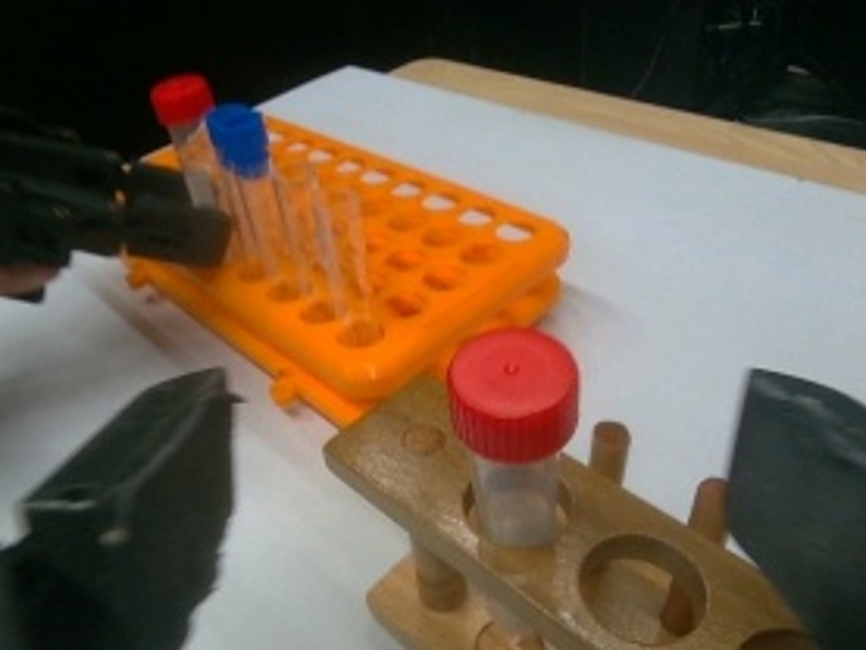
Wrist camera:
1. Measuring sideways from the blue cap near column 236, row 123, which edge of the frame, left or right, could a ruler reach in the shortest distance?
Left.
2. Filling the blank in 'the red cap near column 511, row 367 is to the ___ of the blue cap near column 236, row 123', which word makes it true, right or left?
Right.
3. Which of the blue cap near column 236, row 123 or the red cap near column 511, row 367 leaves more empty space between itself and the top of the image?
The red cap.
